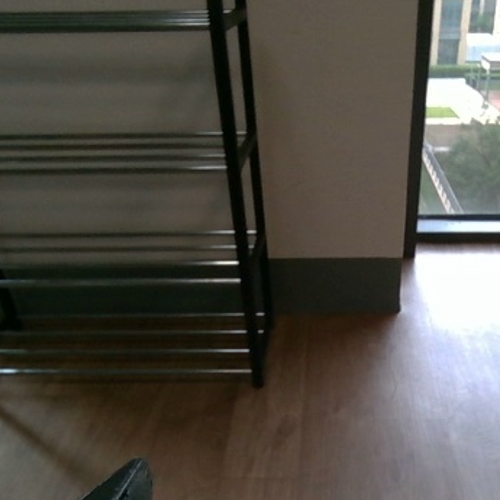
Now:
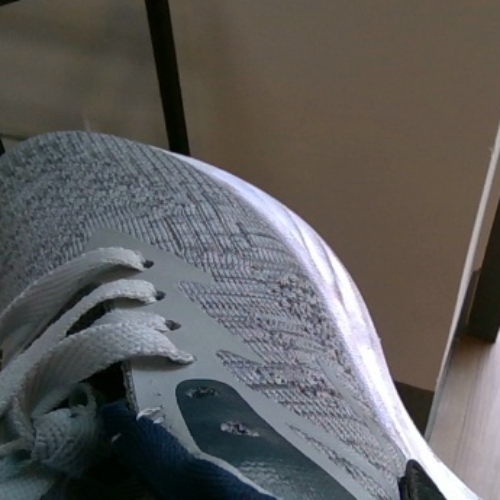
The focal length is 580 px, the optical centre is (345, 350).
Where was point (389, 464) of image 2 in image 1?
moved
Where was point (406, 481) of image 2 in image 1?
on the gripper
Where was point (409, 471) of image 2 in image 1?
on the gripper
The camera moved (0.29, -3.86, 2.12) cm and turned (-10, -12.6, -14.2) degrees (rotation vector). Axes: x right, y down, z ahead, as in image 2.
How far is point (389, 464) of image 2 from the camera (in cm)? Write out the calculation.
Match in image 1: it moved, so can't triangulate
Depth ≈ 9.2 cm
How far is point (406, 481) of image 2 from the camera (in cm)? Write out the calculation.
Match in image 1: it moves with the camera, so can't triangulate
Depth ≈ 8.7 cm
